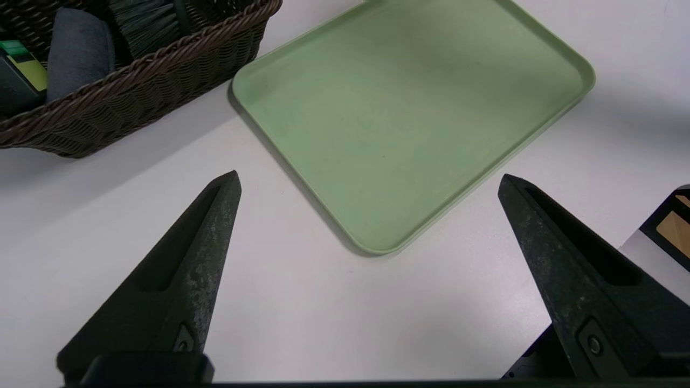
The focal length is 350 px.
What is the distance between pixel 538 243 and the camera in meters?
0.10

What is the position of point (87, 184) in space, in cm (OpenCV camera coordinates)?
(-26.2, -1.2, 35.0)

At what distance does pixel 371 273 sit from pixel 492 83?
10.86 inches

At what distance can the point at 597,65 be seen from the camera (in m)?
0.44

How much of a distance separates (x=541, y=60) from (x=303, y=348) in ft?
1.45

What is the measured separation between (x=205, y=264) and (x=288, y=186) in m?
0.27

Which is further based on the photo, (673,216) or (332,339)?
(673,216)

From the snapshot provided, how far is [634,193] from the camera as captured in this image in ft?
1.23

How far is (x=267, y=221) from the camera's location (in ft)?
1.13

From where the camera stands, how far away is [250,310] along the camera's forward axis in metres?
0.31

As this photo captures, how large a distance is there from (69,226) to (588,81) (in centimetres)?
60.2

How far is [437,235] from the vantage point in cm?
34.6

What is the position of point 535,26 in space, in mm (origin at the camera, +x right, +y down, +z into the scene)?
(252, -224, 455)

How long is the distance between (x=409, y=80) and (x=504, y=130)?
124mm

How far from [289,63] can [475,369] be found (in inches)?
14.82

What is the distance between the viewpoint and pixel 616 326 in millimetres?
71

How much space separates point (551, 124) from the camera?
1.324 feet

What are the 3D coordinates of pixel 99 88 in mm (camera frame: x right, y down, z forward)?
(-198, -88, 278)

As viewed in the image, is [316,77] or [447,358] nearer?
[447,358]

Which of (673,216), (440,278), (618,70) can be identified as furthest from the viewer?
(618,70)

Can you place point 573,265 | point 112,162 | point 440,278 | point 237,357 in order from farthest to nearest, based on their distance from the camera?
1. point 112,162
2. point 440,278
3. point 237,357
4. point 573,265

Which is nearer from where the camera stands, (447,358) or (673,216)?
(447,358)

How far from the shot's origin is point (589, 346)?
0.08 metres
